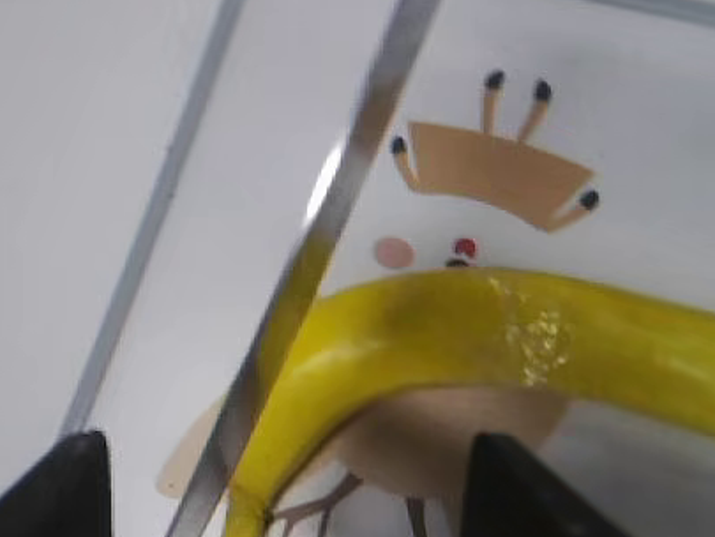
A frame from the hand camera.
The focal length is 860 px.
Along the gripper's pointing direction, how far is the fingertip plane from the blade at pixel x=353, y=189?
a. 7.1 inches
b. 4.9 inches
a
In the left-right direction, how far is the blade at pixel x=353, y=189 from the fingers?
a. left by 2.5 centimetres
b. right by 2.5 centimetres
b
